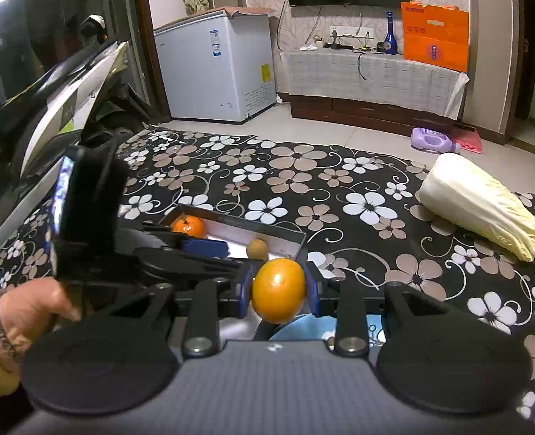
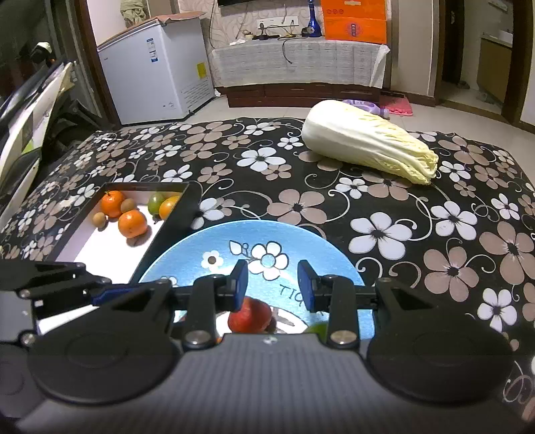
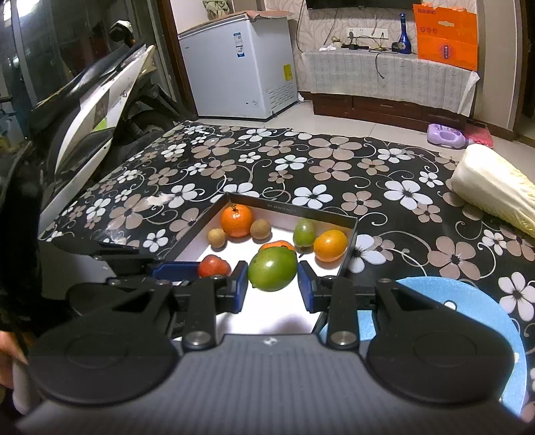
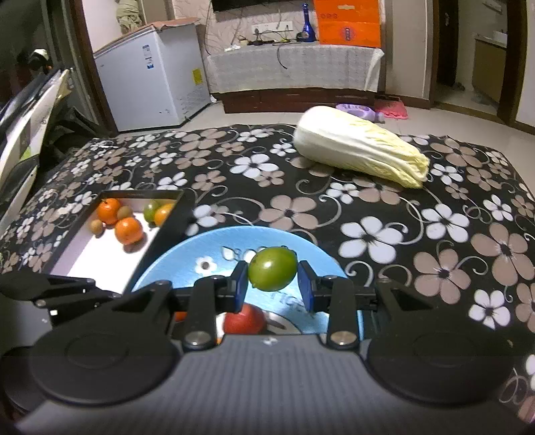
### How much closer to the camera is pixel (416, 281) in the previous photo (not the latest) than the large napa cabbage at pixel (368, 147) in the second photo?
0.12m.

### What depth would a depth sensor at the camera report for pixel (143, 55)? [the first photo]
1.81m.

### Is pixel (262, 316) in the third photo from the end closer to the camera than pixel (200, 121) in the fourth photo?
Yep.

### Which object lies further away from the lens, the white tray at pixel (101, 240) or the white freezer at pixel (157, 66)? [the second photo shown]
The white freezer.

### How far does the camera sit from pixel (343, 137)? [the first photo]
1.54m.

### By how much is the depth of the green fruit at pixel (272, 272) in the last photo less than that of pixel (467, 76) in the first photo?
0.86m.

